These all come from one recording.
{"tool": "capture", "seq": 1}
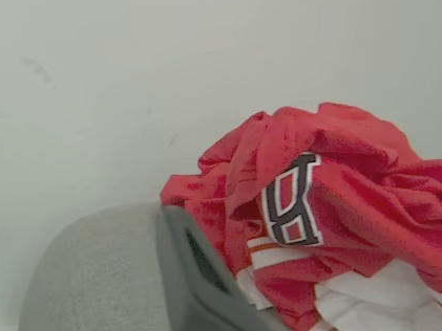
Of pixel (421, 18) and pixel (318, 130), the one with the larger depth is pixel (421, 18).
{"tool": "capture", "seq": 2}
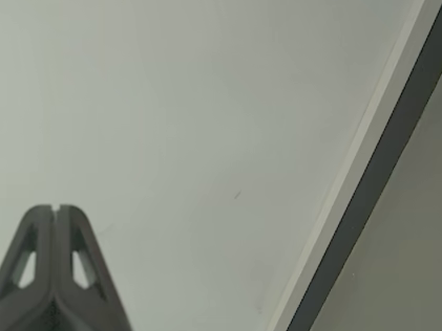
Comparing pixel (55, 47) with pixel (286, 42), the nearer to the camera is pixel (55, 47).
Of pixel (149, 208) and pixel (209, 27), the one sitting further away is pixel (149, 208).
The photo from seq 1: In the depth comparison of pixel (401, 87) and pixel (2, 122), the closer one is pixel (2, 122).
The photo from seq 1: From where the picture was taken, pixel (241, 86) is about twenty-four inches away.
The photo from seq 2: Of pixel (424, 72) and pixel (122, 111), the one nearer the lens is pixel (122, 111).
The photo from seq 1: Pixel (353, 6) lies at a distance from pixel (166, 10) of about eight inches.
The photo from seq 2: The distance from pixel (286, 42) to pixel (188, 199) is nine inches.
